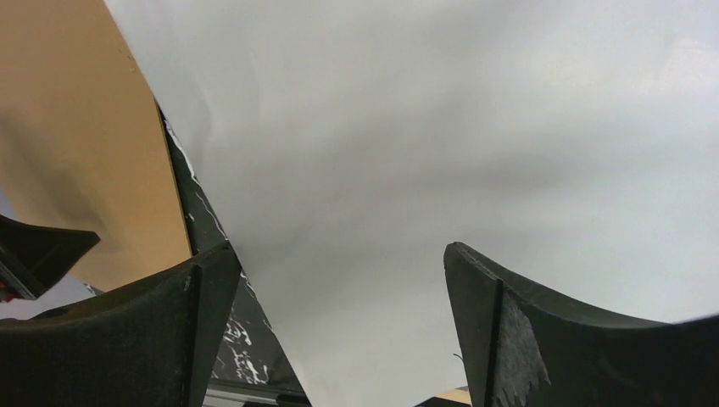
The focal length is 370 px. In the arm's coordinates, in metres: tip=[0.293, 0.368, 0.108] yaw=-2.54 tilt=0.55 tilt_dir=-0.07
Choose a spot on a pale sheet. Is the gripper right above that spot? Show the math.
Pale sheet: at (400, 126)
Spot straight below the gripper: (404, 174)
Gap right in the picture ≈ -0.004 m
Gap up in the picture ≈ 0.027 m
Picture right, in the arm's axes = (cos(yaw), sin(yaw)) = (cos(-2.54), sin(-2.54)) = (-0.824, -0.566)
Picture up, in the arm's axes = (-sin(yaw), cos(yaw)) = (0.566, -0.824)
Move = gap right · picture right + gap up · picture up = -0.004 · (-0.824, -0.566) + 0.027 · (0.566, -0.824) = (0.019, -0.020) m
Goal = tip + move = (0.293, 0.368) + (0.019, -0.020) = (0.312, 0.348) m
Distance to move = √(0.019² + (-0.020)²) = 0.028 m
Lined up (within 0.02 m)? 0.028 ≥ 0.02, so no
